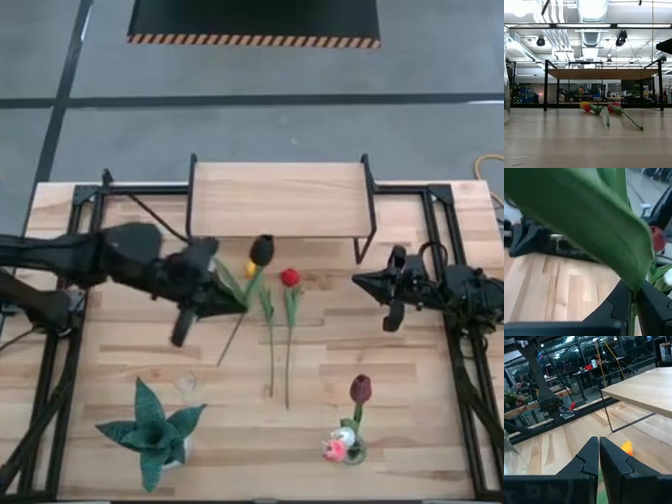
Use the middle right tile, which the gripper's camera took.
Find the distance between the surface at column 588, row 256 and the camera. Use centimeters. 69 cm
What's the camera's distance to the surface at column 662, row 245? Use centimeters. 29 cm
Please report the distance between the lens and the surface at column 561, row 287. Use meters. 0.56 m
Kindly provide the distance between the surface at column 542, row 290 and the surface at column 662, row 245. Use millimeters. 382 mm
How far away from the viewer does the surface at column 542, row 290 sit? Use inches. 21 in
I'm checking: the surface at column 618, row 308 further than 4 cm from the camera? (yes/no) yes
